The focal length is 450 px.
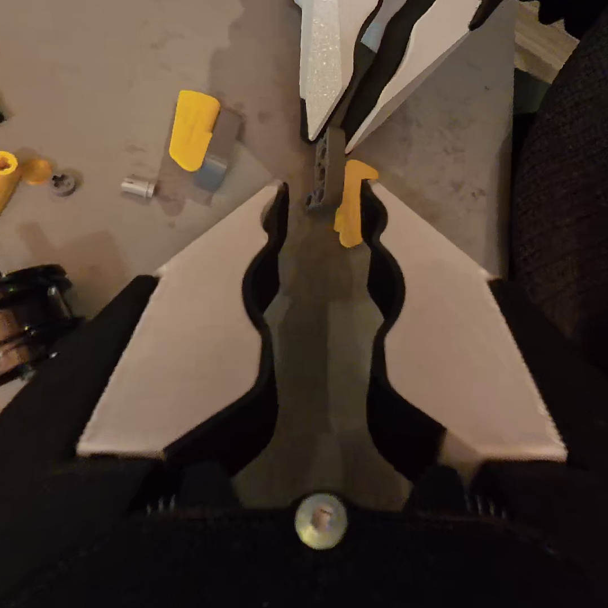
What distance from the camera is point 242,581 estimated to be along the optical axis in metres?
0.053

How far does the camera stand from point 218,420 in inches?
2.80

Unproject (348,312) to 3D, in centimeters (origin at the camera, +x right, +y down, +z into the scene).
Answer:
(1.8, 0.2, 17.4)

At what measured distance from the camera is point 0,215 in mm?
134

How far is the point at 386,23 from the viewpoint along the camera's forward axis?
0.166 m

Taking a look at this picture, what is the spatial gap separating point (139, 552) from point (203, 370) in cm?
2.8

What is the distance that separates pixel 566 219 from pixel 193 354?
0.175 metres

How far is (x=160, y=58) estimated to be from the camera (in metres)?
0.160

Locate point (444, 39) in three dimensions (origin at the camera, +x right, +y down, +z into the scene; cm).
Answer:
(5.0, -9.4, 14.5)

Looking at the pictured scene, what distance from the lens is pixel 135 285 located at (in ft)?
0.311

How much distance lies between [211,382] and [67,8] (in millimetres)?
154

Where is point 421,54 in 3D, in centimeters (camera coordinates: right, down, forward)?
(4.2, -8.8, 14.5)

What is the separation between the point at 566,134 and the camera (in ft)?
0.625

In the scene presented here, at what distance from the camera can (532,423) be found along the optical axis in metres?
0.069

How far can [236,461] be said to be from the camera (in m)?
0.077
